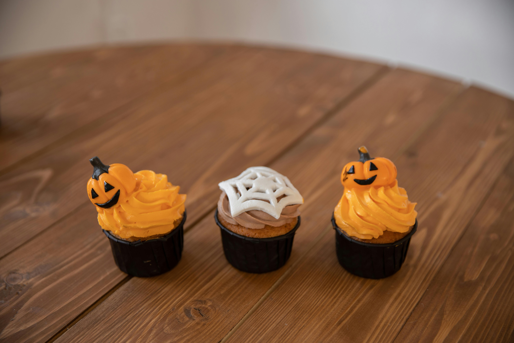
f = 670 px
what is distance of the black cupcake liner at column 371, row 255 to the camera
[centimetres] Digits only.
51.9
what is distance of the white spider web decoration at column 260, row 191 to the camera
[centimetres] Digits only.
52.0
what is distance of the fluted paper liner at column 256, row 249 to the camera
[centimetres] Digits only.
52.3
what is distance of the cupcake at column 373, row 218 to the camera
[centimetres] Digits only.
50.9
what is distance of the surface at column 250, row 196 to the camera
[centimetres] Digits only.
51.2
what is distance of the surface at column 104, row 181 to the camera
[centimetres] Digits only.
49.3
